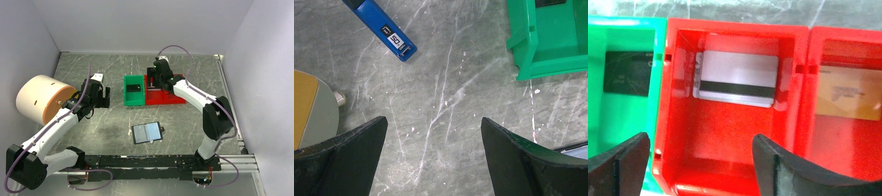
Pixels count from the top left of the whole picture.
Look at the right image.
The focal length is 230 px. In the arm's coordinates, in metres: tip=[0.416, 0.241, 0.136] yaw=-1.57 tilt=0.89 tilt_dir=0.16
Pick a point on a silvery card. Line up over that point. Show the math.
Silvery card: at (736, 77)
Spot straight below the gripper: (726, 123)
Gap right in the picture ≈ 0.012 m
Gap up in the picture ≈ 0.054 m
Picture right, in the arm's axes = (cos(yaw), sin(yaw)) = (cos(-1.57), sin(-1.57)) = (0.001, -1.000)
Picture up, in the arm's axes = (-sin(yaw), cos(yaw)) = (1.000, 0.001)
Move = gap right · picture right + gap up · picture up = 0.012 · (0.001, -1.000) + 0.054 · (1.000, 0.001) = (0.054, -0.012) m
New position = tip + move = (0.416, 0.241) + (0.054, -0.012) = (0.470, 0.229) m
Distance to move = √(0.054² + (-0.012)²) = 0.055 m
Already lined up (within 0.02 m)? 0.055 ≥ 0.02, so no
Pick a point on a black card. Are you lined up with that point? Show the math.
Black card: at (628, 73)
Spot straight below the gripper: (726, 123)
Gap right in the picture ≈ -0.126 m
Gap up in the picture ≈ 0.062 m
Picture right, in the arm's axes = (cos(yaw), sin(yaw)) = (cos(-1.57), sin(-1.57)) = (0.001, -1.000)
Picture up, in the arm's axes = (-sin(yaw), cos(yaw)) = (1.000, 0.001)
Move = gap right · picture right + gap up · picture up = -0.126 · (0.001, -1.000) + 0.062 · (1.000, 0.001) = (0.062, 0.126) m
New position = tip + move = (0.416, 0.241) + (0.062, 0.126) = (0.478, 0.367) m
Distance to move = √(0.062² + 0.126²) = 0.140 m
Lined up (within 0.02 m)? 0.140 ≥ 0.02, so no
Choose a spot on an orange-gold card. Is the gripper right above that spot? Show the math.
Orange-gold card: at (850, 93)
Spot straight below the gripper: (726, 123)
Gap right in the picture ≈ 0.136 m
Gap up in the picture ≈ 0.035 m
Picture right, in the arm's axes = (cos(yaw), sin(yaw)) = (cos(-1.57), sin(-1.57)) = (0.001, -1.000)
Picture up, in the arm's axes = (-sin(yaw), cos(yaw)) = (1.000, 0.001)
Move = gap right · picture right + gap up · picture up = 0.136 · (0.001, -1.000) + 0.035 · (1.000, 0.001) = (0.035, -0.136) m
New position = tip + move = (0.416, 0.241) + (0.035, -0.136) = (0.451, 0.105) m
Distance to move = √(0.035² + (-0.136)²) = 0.140 m
Lined up (within 0.02 m)? 0.140 ≥ 0.02, so no
